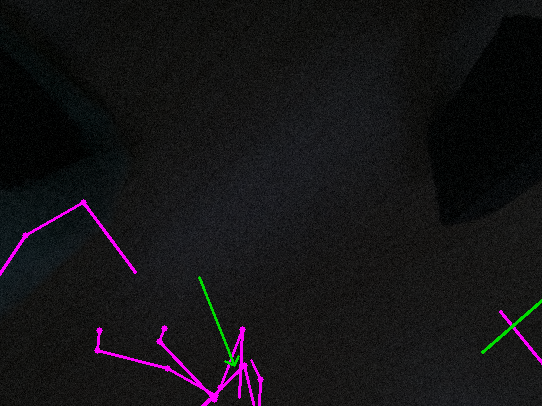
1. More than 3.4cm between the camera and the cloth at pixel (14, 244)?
yes
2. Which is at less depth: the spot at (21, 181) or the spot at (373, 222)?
spot at (21, 181)
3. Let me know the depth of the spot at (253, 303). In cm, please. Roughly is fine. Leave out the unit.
12
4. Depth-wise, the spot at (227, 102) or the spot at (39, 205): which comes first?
spot at (39, 205)
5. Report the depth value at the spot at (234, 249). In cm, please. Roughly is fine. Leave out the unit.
11
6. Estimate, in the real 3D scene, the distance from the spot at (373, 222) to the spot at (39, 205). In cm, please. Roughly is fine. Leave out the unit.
8
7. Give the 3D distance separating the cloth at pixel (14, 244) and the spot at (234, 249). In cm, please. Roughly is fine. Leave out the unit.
6
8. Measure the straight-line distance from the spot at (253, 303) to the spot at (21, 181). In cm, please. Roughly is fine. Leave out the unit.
7
